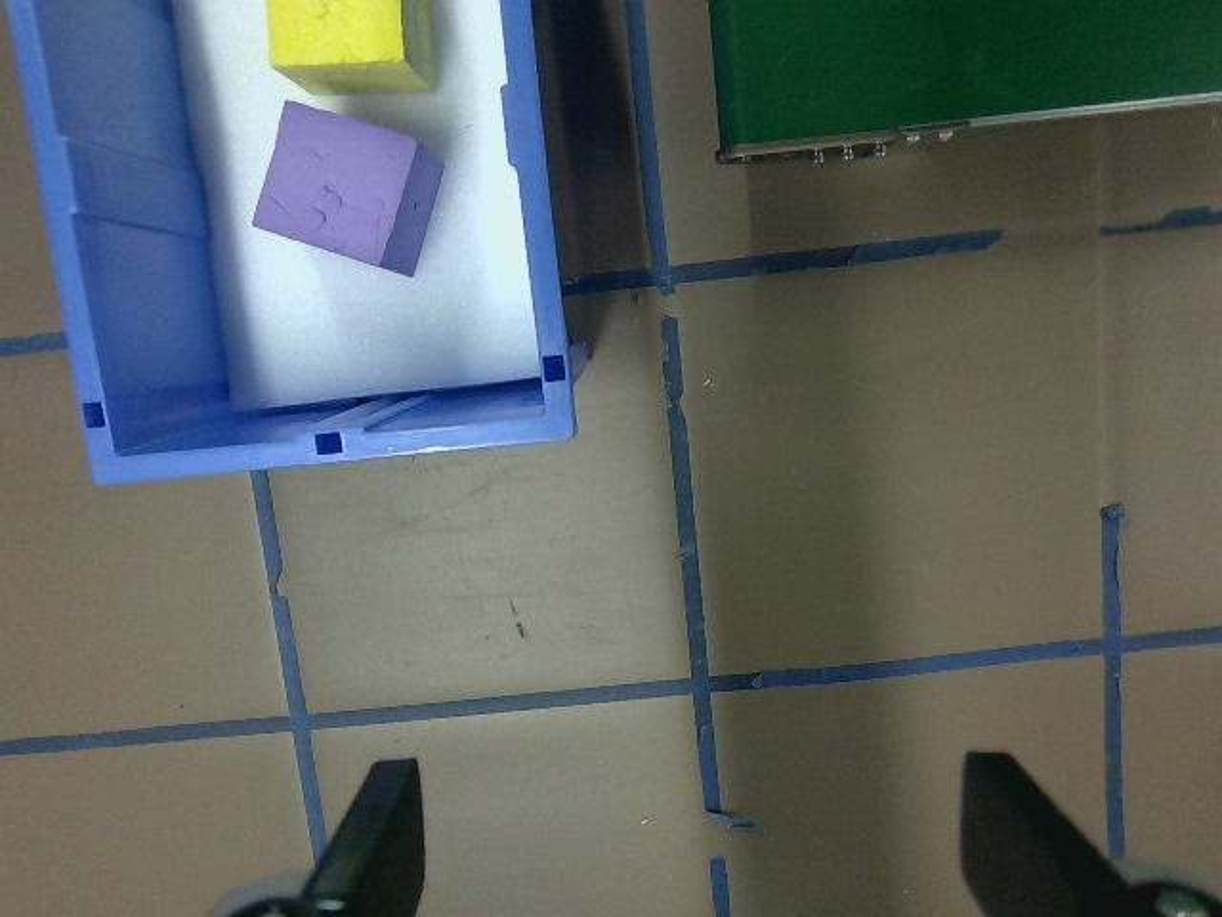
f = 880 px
[request] How wide is the purple block near (350, 190) from the gripper's point of view?
[reply] 7.3 cm.
[request] Estimate, in the real 3D scene, the distance from the yellow block near (333, 46) to the purple block near (350, 190).
[reply] 6.0 cm.
